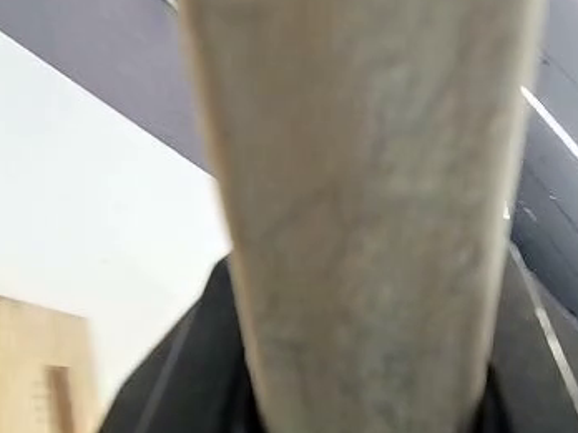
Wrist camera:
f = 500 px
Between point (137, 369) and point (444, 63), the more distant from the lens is point (137, 369).
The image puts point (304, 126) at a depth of 4.5 centimetres.
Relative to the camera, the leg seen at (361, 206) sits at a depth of 4.9 centimetres.
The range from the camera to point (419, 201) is 4.8 centimetres.
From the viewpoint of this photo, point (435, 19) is 4.1 centimetres away.
